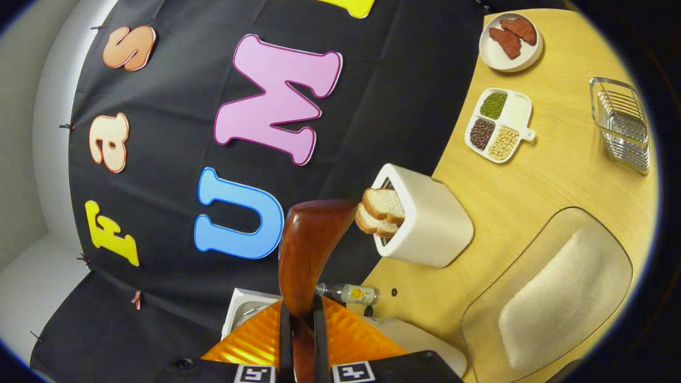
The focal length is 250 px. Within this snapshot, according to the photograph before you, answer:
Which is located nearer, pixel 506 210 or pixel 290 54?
pixel 506 210

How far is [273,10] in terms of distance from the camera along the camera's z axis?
48.9cm

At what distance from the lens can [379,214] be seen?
45.1 cm

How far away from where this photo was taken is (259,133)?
636 mm

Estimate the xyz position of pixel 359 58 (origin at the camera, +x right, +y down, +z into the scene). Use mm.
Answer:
(69, -412, 574)

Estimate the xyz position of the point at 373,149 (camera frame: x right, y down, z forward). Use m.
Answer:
(0.096, -0.136, 0.681)

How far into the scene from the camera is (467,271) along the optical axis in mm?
409

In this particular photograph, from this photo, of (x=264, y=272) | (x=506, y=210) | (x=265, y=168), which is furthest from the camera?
(x=264, y=272)

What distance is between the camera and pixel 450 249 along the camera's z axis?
0.431 metres

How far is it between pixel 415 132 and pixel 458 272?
445 millimetres

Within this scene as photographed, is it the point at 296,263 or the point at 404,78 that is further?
the point at 404,78

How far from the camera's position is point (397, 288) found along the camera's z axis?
62.4cm

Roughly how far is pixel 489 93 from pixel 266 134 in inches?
23.43

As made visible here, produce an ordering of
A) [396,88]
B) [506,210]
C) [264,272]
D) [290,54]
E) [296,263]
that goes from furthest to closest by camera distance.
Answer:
[264,272] → [396,88] → [290,54] → [506,210] → [296,263]

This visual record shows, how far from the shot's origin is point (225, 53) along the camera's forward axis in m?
0.529

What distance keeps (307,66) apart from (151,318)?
1262mm

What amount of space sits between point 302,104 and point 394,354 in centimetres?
65.2

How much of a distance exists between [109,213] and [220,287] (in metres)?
0.580

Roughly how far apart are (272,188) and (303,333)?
635 mm

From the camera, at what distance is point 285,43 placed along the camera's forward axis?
0.538m

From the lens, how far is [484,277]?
0.359 metres

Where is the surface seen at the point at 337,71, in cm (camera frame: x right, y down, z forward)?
(0.6, -36.7, 58.6)
